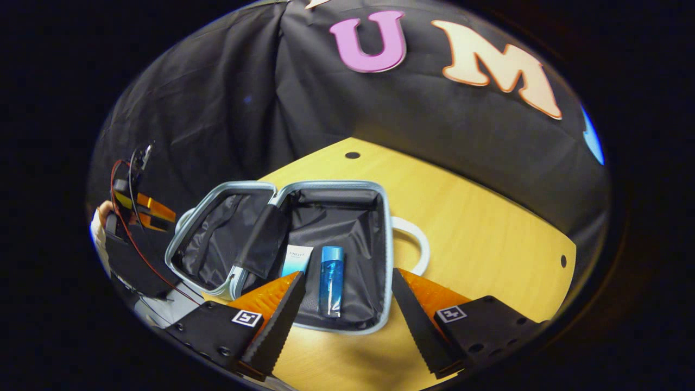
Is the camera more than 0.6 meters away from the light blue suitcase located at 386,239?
No.

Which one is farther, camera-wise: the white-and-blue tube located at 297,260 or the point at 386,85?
The point at 386,85 lies farther out.

